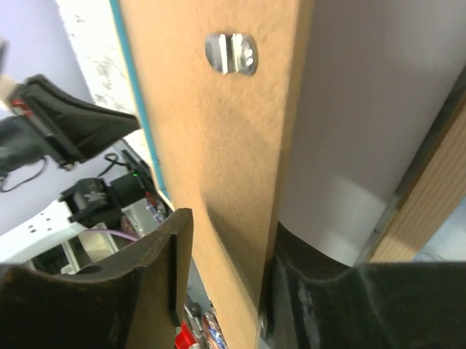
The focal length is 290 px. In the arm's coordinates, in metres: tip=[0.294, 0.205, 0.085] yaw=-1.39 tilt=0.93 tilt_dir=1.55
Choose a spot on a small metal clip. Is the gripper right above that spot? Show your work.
Small metal clip: pixel (230, 52)
Where the gripper would land: (312, 163)
Offset right in the picture ≈ 0.021 m, ignoring height (the point only appears left of the landing spot because of the viewpoint)
Offset up in the picture ≈ 0.089 m
Picture right, in the arm's axes = (cos(yaw), sin(yaw)) = (cos(-1.39), sin(-1.39)) = (0.180, -0.984)
Picture up, in the arm's axes = (-sin(yaw), cos(yaw)) = (0.984, 0.180)
Move = offset right × picture right + offset up × picture up = 0.021 × (0.180, -0.984) + 0.089 × (0.984, 0.180) = (0.091, -0.005) m
Target = tip + move = (0.294, 0.205) + (0.091, -0.005) = (0.385, 0.200) m
Distance to move = √(0.091² + (-0.005)²) = 0.091 m
Lined up (within 0.02 m)? 0.091 ≥ 0.02, so no
